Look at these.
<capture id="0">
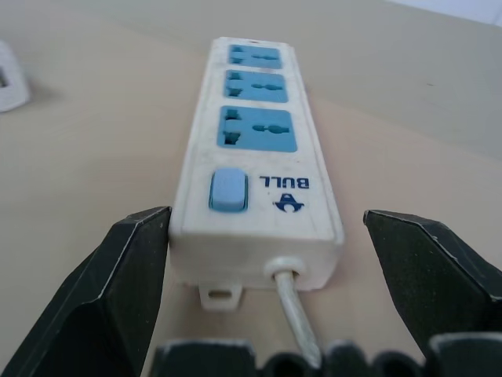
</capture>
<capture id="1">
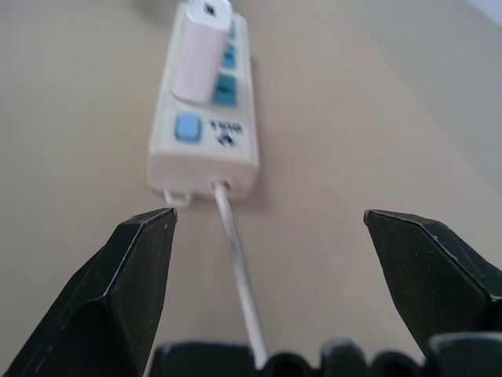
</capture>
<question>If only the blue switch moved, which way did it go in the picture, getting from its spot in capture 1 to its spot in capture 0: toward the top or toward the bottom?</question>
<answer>toward the bottom</answer>
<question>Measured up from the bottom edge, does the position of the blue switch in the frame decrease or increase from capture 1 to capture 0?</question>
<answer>decrease</answer>
